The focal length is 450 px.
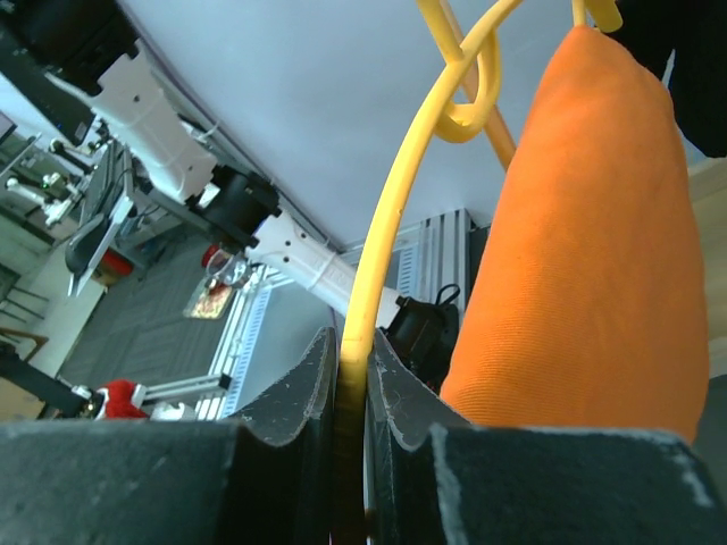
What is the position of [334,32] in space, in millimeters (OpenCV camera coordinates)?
(-39, -330, 598)

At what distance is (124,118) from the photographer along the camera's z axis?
38.3 cm

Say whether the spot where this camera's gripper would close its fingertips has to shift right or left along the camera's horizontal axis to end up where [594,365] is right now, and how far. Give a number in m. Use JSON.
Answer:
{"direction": "right", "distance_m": 0.095}

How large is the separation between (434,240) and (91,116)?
0.57 metres

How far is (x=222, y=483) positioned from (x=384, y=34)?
2.149 ft

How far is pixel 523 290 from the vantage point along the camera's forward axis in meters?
0.18

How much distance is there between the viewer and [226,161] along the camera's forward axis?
525 millimetres

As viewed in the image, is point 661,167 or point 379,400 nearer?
point 379,400

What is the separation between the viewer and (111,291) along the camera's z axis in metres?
3.78

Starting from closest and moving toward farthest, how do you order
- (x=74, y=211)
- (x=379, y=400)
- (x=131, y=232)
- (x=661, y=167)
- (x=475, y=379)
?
(x=379, y=400)
(x=475, y=379)
(x=661, y=167)
(x=74, y=211)
(x=131, y=232)

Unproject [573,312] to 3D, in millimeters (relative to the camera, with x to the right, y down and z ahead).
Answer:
(84, 15, 176)

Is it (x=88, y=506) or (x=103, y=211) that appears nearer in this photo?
(x=88, y=506)

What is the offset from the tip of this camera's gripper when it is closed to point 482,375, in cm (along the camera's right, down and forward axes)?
(4.7, 1.6, 1.4)

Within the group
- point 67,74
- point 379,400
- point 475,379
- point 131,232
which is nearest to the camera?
point 379,400

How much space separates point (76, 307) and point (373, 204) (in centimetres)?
403.5

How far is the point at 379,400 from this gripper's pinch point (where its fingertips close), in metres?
0.06

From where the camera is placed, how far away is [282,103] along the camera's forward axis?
69.7 cm

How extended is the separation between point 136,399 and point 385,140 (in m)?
0.78

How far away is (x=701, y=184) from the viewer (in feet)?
1.80

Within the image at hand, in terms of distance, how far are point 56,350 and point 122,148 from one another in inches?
141.93

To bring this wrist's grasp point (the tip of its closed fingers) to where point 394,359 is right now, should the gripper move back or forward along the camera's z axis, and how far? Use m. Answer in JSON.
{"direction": "back", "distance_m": 0.037}

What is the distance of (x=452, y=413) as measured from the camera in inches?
3.15

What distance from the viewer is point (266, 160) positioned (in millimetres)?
792

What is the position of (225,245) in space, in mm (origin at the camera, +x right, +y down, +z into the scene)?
(-157, -35, 508)

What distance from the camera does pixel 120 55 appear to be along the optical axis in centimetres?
35.3

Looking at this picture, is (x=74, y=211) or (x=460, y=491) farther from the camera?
(x=74, y=211)

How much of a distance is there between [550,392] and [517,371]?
0.046 ft
